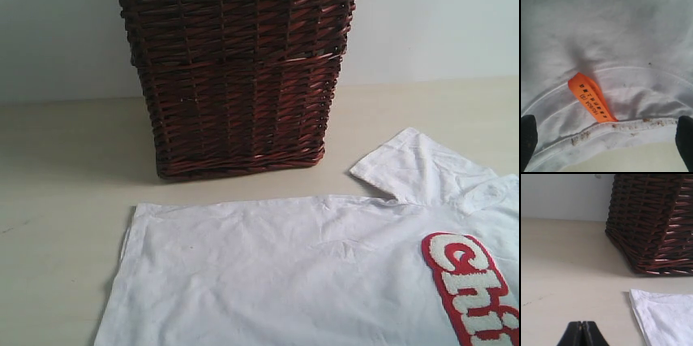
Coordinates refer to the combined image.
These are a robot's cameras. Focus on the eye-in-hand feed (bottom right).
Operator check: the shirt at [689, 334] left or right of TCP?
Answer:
right
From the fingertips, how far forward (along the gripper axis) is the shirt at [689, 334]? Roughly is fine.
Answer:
20 cm
